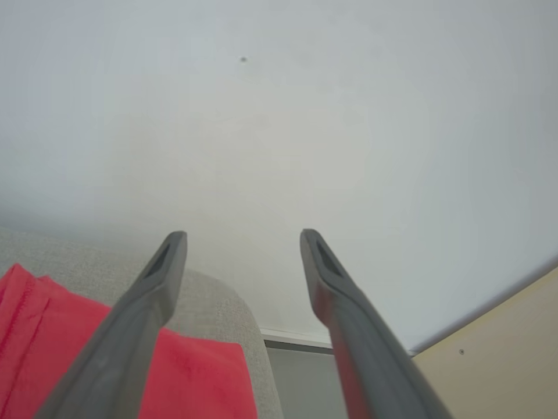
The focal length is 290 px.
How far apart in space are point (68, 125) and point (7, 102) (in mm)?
59

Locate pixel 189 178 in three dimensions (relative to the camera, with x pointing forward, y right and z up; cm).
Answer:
(35.7, -11.4, 4.0)

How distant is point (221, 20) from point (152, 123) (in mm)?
125

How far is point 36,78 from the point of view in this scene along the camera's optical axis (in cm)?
26.0

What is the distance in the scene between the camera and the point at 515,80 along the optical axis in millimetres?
394

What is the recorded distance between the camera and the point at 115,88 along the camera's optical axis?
284mm

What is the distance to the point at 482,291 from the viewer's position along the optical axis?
25.96 inches

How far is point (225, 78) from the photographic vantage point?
30.7 centimetres

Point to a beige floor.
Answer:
(549, 348)

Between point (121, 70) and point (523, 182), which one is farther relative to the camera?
point (523, 182)

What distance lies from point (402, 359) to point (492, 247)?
2.129ft

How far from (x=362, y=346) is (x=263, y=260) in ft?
1.33

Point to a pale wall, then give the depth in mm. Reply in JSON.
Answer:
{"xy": [253, 117], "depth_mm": 336}

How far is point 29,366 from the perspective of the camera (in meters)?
0.14

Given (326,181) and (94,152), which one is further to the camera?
(326,181)

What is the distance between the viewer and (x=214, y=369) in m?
0.22

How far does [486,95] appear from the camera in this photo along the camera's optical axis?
39.8 centimetres

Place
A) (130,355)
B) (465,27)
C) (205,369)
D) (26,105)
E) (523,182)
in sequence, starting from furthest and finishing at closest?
(523,182) → (465,27) → (26,105) → (205,369) → (130,355)

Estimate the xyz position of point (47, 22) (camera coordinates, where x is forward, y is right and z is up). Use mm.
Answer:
(241, -209, 170)
